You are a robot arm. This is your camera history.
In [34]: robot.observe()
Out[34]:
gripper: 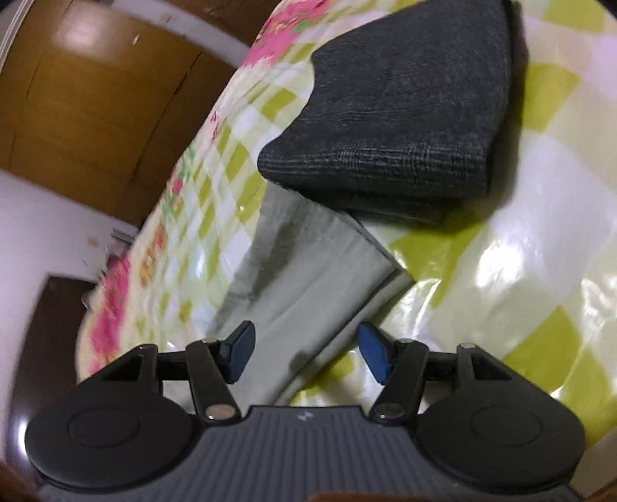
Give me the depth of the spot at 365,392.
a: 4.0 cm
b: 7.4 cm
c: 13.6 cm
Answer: c: 13.6 cm
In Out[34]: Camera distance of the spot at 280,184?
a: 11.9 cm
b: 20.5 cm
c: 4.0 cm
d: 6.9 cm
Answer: b: 20.5 cm
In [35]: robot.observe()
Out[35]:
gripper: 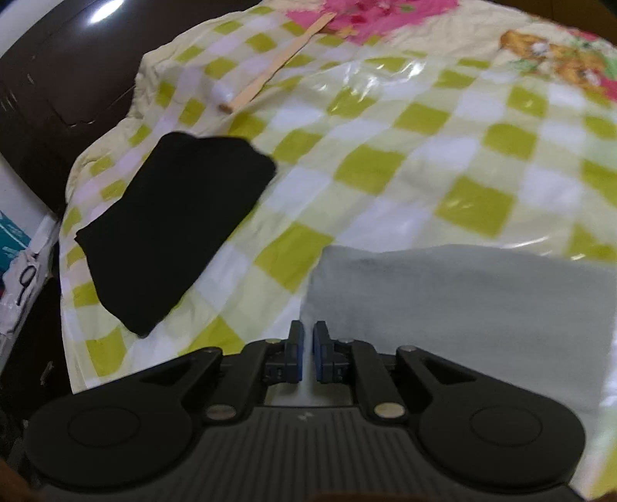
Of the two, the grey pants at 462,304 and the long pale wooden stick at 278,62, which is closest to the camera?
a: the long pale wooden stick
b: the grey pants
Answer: b: the grey pants
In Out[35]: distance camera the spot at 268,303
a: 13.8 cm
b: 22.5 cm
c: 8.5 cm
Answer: b: 22.5 cm
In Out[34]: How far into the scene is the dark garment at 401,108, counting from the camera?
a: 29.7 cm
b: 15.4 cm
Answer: b: 15.4 cm
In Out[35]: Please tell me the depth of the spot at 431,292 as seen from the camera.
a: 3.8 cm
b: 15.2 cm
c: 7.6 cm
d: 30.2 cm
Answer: b: 15.2 cm
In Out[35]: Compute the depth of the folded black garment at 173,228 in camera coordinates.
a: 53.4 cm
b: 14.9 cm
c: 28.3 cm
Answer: c: 28.3 cm
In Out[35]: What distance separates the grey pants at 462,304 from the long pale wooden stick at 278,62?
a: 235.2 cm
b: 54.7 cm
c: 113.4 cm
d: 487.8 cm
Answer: b: 54.7 cm
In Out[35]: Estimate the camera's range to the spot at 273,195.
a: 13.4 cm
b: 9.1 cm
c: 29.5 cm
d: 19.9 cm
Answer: c: 29.5 cm
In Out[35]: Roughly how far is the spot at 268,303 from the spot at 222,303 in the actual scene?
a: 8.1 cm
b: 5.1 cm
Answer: b: 5.1 cm
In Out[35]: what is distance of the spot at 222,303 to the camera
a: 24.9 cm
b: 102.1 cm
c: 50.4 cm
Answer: a: 24.9 cm
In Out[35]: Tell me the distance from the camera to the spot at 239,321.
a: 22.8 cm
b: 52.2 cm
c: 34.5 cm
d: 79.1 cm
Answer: a: 22.8 cm
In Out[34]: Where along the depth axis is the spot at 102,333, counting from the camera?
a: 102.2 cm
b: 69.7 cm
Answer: a: 102.2 cm
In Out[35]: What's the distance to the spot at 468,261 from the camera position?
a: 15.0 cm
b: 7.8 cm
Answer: a: 15.0 cm
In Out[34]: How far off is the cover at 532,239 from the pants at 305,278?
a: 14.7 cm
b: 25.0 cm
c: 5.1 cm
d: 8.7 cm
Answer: a: 14.7 cm
